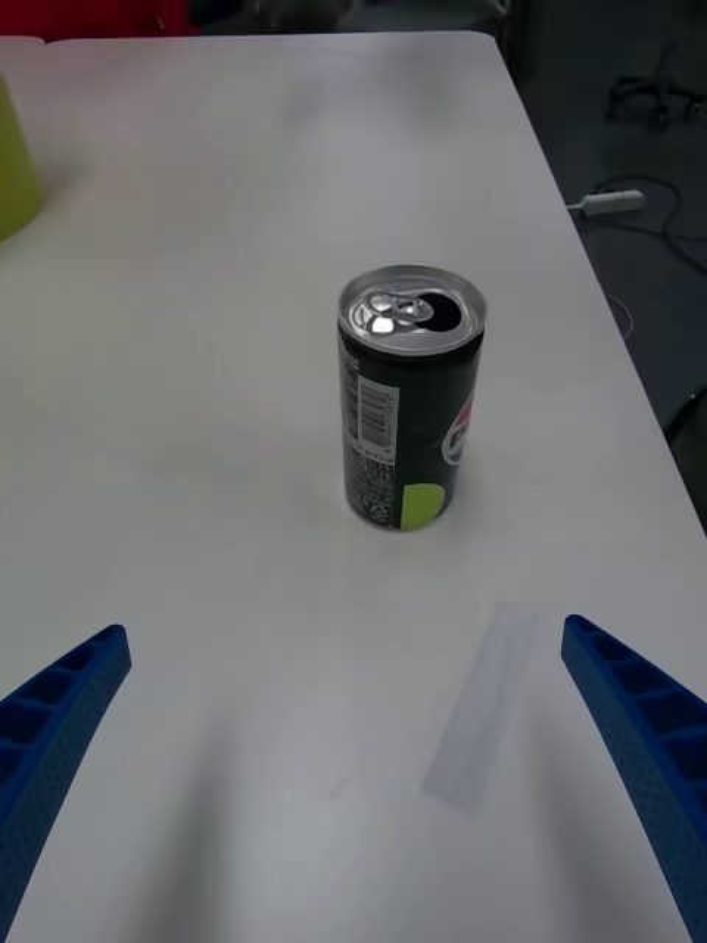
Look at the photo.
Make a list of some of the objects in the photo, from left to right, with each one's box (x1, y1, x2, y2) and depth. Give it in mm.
- black soda can: [339, 265, 486, 529], 193 mm
- clear tape strip: [423, 603, 541, 813], 198 mm
- white power strip: [567, 190, 647, 217], 2025 mm
- black office chair: [605, 0, 706, 130], 2579 mm

